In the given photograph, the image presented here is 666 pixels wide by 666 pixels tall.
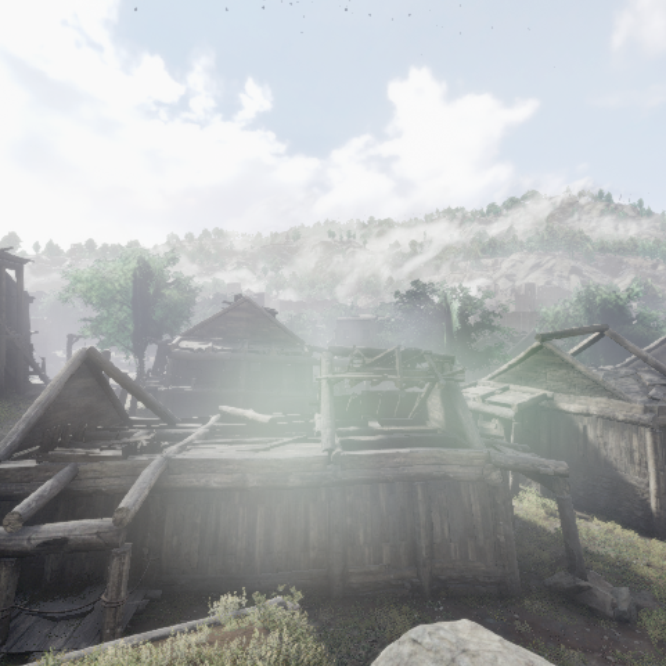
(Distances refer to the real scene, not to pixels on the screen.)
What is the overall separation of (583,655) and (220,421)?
1561cm

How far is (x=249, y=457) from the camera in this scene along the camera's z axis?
13.1m

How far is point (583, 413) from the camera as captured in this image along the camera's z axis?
19.7 meters

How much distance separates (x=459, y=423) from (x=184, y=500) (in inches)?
352

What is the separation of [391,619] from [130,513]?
6728 mm

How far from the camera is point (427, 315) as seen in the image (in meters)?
35.9

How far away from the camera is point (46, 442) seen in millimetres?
13007

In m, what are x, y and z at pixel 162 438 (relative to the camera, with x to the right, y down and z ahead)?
(-6.32, 3.86, 17.47)

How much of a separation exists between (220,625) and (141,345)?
37650 millimetres

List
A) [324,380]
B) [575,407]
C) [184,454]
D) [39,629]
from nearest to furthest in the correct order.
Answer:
[39,629]
[184,454]
[324,380]
[575,407]

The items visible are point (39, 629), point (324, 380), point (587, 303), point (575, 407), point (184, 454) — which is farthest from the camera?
point (587, 303)

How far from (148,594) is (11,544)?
3.55 meters

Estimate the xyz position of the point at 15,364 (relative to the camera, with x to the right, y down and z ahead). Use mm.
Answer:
(-24044, 2249, 35613)

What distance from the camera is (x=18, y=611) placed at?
11428 mm

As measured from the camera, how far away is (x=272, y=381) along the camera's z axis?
32164mm

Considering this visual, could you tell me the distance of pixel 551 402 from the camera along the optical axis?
21231 millimetres

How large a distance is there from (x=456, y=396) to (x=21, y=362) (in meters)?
32.3

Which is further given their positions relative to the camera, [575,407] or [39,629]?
[575,407]

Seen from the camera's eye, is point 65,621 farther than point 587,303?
No

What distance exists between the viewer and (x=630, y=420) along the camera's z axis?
17907mm

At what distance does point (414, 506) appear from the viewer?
12915 mm

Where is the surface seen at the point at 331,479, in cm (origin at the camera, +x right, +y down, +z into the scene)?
(0, 405, 1288)

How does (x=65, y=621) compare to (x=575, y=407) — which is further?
(x=575, y=407)
